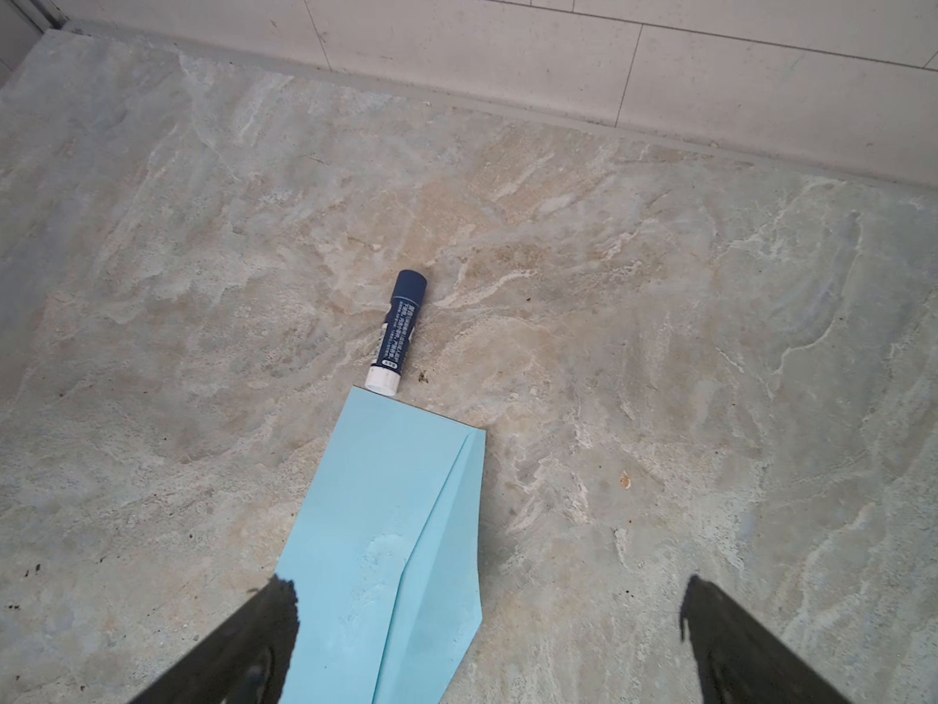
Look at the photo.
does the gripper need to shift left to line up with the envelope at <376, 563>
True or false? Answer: true
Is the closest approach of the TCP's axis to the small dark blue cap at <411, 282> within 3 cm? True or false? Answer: false
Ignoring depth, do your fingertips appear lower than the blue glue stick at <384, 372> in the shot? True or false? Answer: True.
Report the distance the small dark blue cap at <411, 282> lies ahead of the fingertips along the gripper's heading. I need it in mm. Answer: Roughly 267 mm.
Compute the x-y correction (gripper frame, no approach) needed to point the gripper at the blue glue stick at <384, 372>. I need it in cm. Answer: It's 7.7 cm left and 4.7 cm down in the gripper's frame.
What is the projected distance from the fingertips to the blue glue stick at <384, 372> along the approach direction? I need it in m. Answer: 0.215 m in the pointing direction.
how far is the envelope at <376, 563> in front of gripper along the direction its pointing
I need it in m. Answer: It's 0.139 m.
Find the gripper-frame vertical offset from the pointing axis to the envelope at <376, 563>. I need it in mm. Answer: In the end effector's frame, the vertical correction needed to align with the envelope at <376, 563> is 153 mm down.
